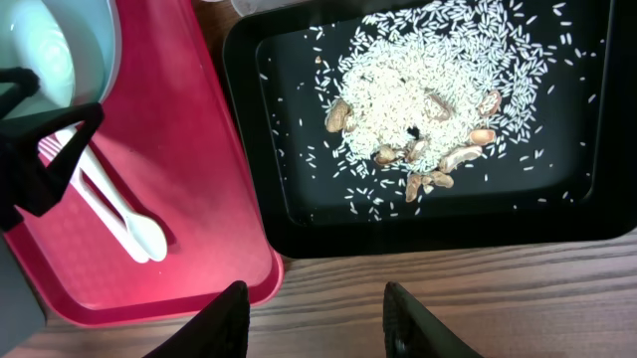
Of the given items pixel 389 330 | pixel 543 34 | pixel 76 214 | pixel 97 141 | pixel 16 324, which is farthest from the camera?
pixel 16 324

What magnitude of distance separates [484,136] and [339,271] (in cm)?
17.3

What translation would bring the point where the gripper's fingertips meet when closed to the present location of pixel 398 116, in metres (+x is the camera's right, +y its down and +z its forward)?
(0.064, -0.082, 0.152)

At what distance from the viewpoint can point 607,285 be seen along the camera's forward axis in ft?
0.892

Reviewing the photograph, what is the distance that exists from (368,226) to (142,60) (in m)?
0.239

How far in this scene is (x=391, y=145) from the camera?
256mm

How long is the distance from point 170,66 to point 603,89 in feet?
1.071

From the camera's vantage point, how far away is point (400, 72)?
238 millimetres

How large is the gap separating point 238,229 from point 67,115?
0.529ft

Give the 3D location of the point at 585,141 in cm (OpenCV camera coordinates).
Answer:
(20.0, -2.7, 23.7)

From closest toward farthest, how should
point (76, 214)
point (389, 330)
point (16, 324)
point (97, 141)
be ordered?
point (389, 330), point (97, 141), point (76, 214), point (16, 324)

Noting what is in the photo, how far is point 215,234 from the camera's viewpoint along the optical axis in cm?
31.6

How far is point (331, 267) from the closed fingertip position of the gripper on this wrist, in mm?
221

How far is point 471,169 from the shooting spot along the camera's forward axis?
0.836 ft

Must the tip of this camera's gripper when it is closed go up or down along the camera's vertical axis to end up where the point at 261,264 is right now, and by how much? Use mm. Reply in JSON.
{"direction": "down", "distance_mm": 50}

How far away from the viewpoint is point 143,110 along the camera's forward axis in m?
0.285

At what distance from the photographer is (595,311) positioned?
0.281m

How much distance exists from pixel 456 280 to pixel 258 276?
0.619 ft

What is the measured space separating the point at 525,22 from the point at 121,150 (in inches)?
13.58

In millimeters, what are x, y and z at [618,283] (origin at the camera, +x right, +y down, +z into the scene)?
(255, 89, 270)

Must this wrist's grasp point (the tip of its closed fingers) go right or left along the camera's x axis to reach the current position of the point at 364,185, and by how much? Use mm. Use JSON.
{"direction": "right", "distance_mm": 42}

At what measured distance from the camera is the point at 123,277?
1.167 ft

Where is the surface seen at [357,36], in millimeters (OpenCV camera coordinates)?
(31, -105, 237)

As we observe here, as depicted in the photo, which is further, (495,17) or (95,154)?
(95,154)

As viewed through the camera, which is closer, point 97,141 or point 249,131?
point 249,131

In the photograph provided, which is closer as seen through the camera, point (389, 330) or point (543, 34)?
point (389, 330)

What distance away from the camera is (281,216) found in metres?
0.285
